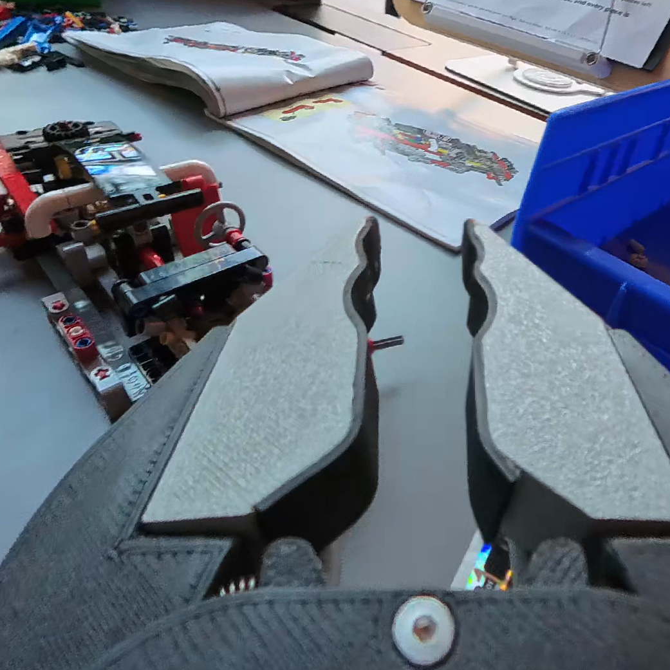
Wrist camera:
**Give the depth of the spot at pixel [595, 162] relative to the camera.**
26.0 cm

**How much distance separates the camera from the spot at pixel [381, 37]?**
68.2 cm

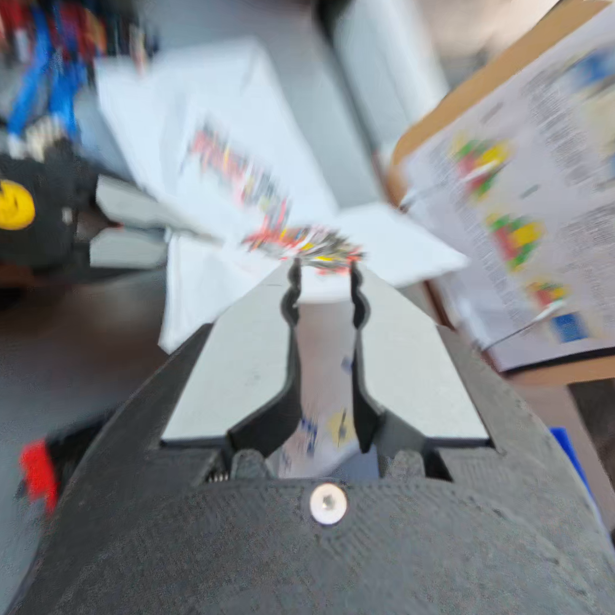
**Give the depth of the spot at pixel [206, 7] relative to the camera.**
39.0 cm

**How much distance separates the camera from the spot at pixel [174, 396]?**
7.5 cm

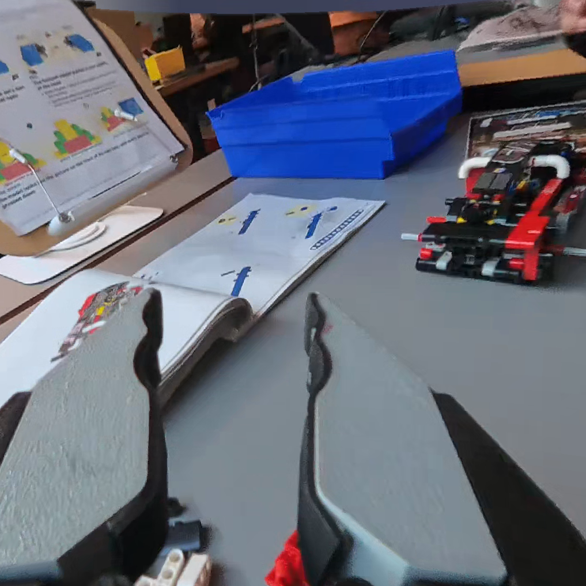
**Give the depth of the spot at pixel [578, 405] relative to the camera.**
26.0 cm

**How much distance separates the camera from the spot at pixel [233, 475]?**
25.0 cm

